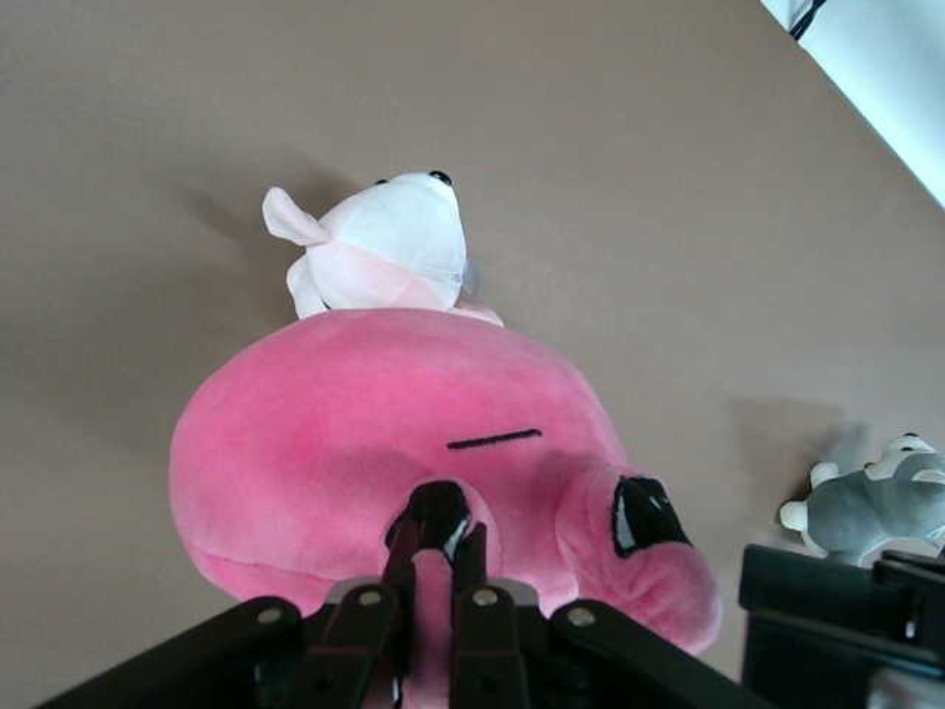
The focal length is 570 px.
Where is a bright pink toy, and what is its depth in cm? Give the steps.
Location: (306, 443)
Edges: (173, 442), (662, 491)
Size in pixels = √((662 − 173)² + (491 − 442)²) = 491 px
Real size ≈ 16.2 cm
Distance from the camera = focal length × real size / size in pixels = 570 × 16.2 / 491 = 18.8 cm
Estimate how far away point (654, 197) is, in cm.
57.6
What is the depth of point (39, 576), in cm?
44.9
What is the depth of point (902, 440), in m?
0.722
